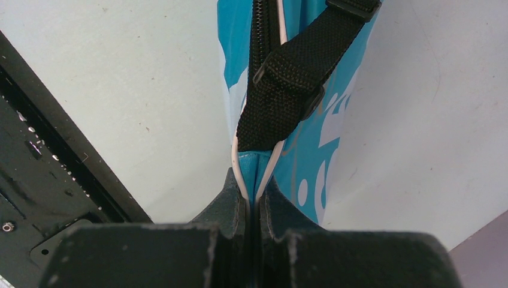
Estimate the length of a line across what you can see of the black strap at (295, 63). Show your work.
True span ≈ 2.4 cm
Opposite edges: (278, 47), (321, 87)
Span in pixels = √((321 - 278)² + (87 - 47)²) = 59 px
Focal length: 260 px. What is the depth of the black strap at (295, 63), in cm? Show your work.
Distance = focal length · true span / span in pixels = 260 · 2.4 / 59 = 10.6 cm
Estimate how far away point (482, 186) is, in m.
0.383
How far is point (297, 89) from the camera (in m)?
0.104
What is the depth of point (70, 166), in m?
0.266
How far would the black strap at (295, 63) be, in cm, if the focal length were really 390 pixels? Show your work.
Distance = focal length · true span / span in pixels = 390 · 2.4 / 59 = 15.9 cm
